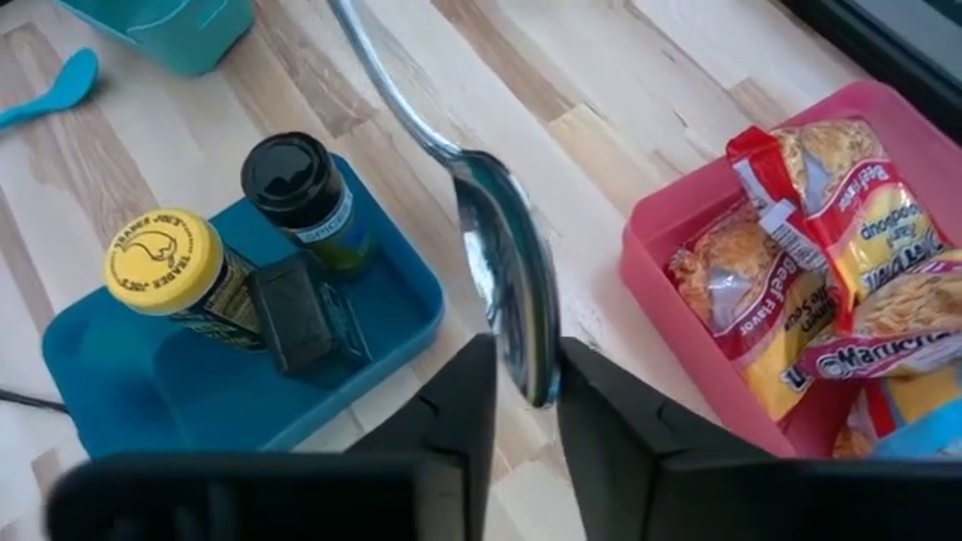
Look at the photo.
### Suppose I mirror this picture across its vertical axis. Would the teal tray at column 166, row 391 then appear on the right or left?
Right

### If you had to point to where the teal tray at column 166, row 391 isn't, would you point right or left of centre?
Right

